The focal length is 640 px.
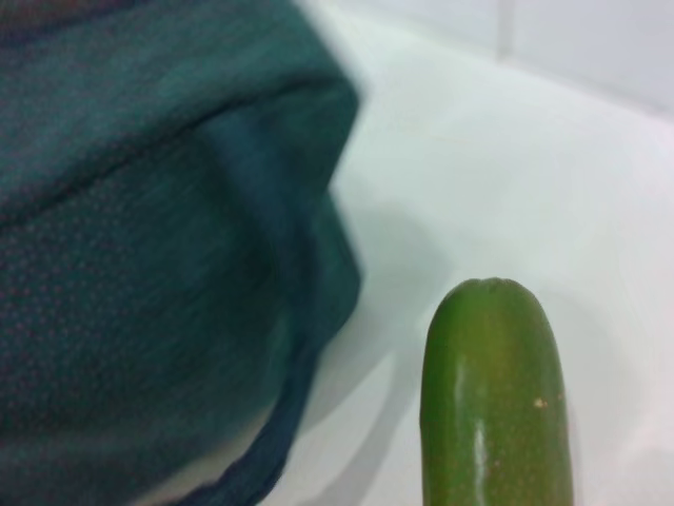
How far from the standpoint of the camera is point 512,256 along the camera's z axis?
0.344 metres

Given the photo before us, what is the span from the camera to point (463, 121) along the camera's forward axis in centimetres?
42.2

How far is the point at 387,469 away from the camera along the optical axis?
0.284 meters

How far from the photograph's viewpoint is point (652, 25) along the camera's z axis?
350mm

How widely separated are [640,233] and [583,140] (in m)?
0.077

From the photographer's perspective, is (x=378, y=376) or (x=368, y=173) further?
(x=368, y=173)

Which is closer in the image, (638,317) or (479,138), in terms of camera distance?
(638,317)

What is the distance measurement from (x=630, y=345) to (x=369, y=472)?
0.134 m

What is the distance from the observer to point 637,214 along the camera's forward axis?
0.347m

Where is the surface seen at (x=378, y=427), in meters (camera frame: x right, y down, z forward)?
(0.016, 0.080, 0.297)

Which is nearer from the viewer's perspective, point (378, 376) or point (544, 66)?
point (378, 376)

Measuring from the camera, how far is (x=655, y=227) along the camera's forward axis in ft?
1.114

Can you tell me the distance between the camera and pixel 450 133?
41.8 cm

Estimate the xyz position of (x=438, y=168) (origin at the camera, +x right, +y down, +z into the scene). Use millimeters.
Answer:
(59, -55, 399)

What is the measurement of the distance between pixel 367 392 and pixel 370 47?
0.983ft

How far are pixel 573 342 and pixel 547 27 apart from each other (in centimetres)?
20.9

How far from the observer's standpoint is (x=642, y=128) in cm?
38.3

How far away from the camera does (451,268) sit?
0.346m

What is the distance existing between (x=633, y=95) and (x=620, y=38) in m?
0.036

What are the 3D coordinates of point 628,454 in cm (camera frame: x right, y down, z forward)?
(11.8, 8.3, 26.8)

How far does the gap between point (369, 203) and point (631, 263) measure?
0.150m
